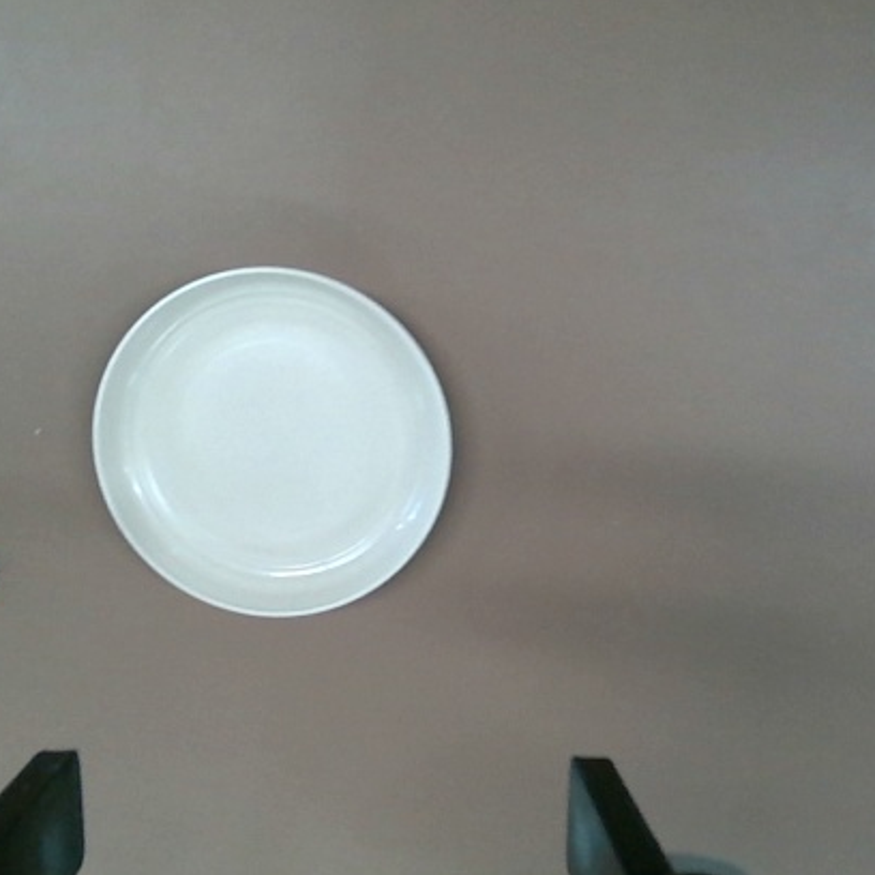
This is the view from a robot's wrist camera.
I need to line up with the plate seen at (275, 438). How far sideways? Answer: Left 50 mm.
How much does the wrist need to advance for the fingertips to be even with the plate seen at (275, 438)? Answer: 323 mm.
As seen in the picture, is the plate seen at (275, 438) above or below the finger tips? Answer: Above.
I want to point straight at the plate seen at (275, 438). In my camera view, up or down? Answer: Up.
